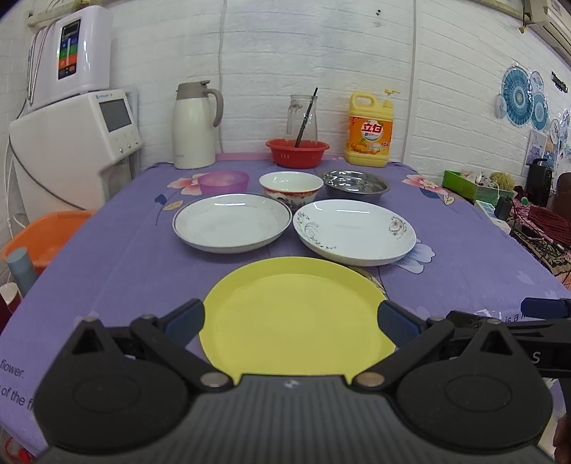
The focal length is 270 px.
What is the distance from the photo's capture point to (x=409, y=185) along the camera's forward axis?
0.64m

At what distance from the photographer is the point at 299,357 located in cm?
21.3

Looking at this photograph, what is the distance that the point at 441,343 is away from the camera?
7.5 cm

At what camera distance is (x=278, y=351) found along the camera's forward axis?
21.7 centimetres

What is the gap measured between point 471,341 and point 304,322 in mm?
193

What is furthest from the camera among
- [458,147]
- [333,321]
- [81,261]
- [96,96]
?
[458,147]

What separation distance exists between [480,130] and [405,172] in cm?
54.8

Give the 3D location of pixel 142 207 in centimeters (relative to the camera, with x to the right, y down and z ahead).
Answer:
(-29.9, -5.8, 46.1)

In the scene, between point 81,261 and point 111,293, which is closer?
point 111,293

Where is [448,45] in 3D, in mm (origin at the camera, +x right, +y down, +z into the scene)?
(599, -746, 700)

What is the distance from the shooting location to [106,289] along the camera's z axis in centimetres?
25.9

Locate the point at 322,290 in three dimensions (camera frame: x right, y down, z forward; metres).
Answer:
(0.031, 0.058, 0.289)

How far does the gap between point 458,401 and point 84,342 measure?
113 millimetres

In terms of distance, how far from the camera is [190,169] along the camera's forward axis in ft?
2.31

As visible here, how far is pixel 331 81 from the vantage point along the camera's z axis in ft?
2.50

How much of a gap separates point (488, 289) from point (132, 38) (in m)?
1.13

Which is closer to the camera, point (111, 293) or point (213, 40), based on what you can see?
point (111, 293)

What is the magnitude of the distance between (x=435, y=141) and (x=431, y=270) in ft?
2.65

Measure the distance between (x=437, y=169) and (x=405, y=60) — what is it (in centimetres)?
46.1

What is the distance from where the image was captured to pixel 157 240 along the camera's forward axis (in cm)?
36.4

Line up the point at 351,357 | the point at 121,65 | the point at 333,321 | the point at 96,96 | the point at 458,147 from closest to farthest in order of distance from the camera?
the point at 351,357, the point at 333,321, the point at 96,96, the point at 121,65, the point at 458,147

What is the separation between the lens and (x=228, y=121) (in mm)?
788

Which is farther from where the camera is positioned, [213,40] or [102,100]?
[213,40]
